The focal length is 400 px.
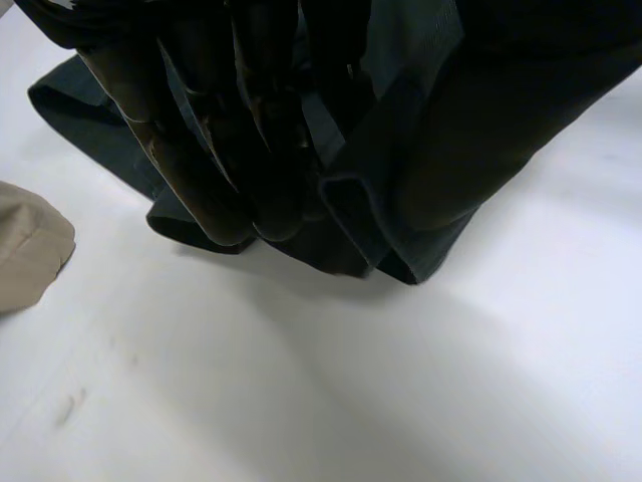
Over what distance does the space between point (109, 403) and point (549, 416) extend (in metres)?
0.237

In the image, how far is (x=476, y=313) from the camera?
19.0 centimetres

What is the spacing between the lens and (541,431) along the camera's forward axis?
6.50 inches

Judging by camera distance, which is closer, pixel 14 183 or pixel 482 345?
pixel 482 345

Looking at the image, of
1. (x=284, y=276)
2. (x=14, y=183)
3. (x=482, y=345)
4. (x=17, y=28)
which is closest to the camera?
(x=482, y=345)

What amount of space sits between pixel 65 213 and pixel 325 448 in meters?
0.276

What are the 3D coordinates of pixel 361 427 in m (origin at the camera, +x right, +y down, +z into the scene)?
(0.019, 0.088, 0.188)

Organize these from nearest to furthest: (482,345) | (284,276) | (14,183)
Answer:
(482,345), (284,276), (14,183)

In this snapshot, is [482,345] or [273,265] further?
[273,265]

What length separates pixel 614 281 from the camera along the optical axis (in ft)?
0.582

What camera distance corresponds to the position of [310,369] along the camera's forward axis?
206 mm

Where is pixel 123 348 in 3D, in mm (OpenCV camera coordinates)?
(-126, 66, 248)

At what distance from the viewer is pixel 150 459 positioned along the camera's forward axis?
216 millimetres

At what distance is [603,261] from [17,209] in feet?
1.145

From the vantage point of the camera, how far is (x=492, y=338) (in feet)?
0.605

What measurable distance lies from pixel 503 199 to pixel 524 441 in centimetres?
11.6

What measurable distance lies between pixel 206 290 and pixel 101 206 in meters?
0.133

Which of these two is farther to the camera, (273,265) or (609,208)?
(273,265)

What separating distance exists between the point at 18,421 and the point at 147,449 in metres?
0.105

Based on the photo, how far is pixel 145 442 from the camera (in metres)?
0.220

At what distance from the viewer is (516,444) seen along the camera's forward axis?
0.545ft

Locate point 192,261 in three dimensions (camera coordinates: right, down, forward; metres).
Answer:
(-0.085, 0.011, 0.258)

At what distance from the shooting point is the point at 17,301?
27.9 centimetres
